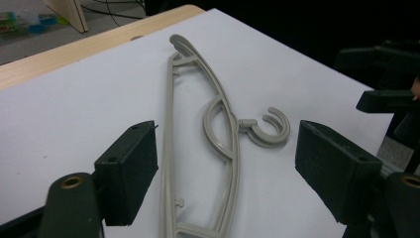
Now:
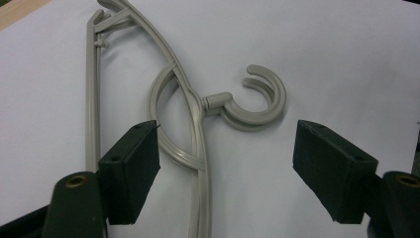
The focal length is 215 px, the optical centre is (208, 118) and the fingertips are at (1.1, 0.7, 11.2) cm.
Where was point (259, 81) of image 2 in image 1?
[273, 119]
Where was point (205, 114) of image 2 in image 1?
[239, 130]
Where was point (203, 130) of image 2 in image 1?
[237, 138]
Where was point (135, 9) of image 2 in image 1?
[201, 57]
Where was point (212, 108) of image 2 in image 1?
[244, 127]
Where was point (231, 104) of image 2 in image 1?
[256, 127]
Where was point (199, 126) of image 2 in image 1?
[236, 135]
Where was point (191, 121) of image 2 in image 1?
[230, 131]
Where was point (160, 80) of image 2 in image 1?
[213, 104]
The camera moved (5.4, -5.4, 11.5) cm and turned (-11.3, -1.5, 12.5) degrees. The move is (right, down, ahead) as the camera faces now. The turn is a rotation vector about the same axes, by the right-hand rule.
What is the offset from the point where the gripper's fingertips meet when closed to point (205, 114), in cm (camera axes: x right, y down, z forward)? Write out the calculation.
Same point in image 1: (239, 130)
Lens distortion: small
Corrected for the turn = (239, 130) rotated by (11.3, 1.5, -12.5) degrees = (242, 80)
Shift in x = 242 − 205 = 37 px
Pixels from centre = 242 − 208 = 34 px
Depth = (focal length × move right − pixels from centre × move ahead) ÷ shift = (215 × 5.4 − 34 × 11.5) ÷ 37 = (1161 − 391) ÷ 37 = 770 ÷ 37 = 20.8 cm
Right of the camera = (x − centre x) × depth ÷ focal length = (205 − 208) × 20.8 ÷ 215 = -0.3 cm
Down from the camera = (y − centre y) × depth ÷ focal length = (114 − 118) × 20.8 ÷ 215 = -0.4 cm
From the fingertips = (right, down, depth) − fingertips = (-0.3, -0.4, 20.8) − (1.1, 0.7, 11.2) = (-1.4, -1.1, 9.6) cm
If I closed now, would that point be between the fingertips? no
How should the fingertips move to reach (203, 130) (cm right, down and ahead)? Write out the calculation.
Same point in image 1: (237, 138)
Lens distortion: small
Corrected for the turn = (237, 138) rotated by (11.3, 1.5, -12.5) degrees = (242, 88)
Shift in y = 88 − 130 = -42 px
Pixels from centre = 88 − 118 = -30 px
Depth = (focal length × move down − pixels from centre × move ahead) ÷ shift = (215 × (-5.4) − (-30) × 11.5) ÷ (-42) = (-1161 − (-345)) ÷ (-42) = -816 ÷ (-42) = 19.4 cm
Right of the camera = (x − centre x) × depth ÷ focal length = (203 − 208) × 19.4 ÷ 215 = -0.5 cm
Down from the camera = (y − centre y) × depth ÷ focal length = (130 − 118) × 19.4 ÷ 215 = 1.1 cm
From the fingertips = (right, down, depth) − fingertips = (-0.5, 1.1, 19.4) − (1.1, 0.7, 11.2) = (-1.6, 0.4, 8.2) cm
If I closed now, would that point be between the fingertips? no
